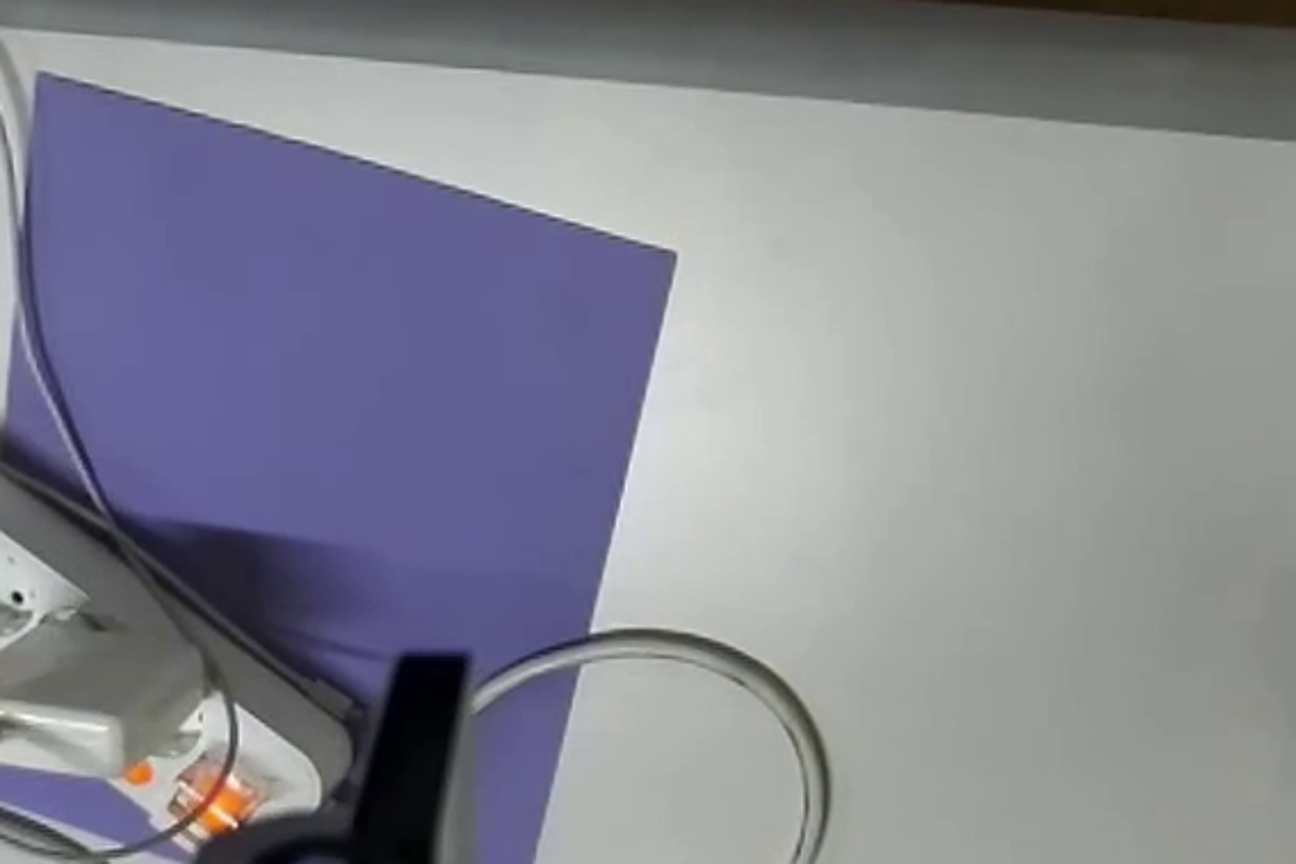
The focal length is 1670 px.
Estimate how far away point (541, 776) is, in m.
0.695
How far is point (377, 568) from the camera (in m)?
0.680
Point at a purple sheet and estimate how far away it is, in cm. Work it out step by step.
Location: (350, 343)
Edge pixels: (48, 346), (616, 501)
Size in pixels = √((616 − 48)² + (501 − 346)²) = 589 px
Physical size ≈ 24.1 cm
Distance from the camera = focal length × physical size ÷ size in pixels = 1670 × 24.1 ÷ 589 = 68.3 cm
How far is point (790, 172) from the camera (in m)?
0.592
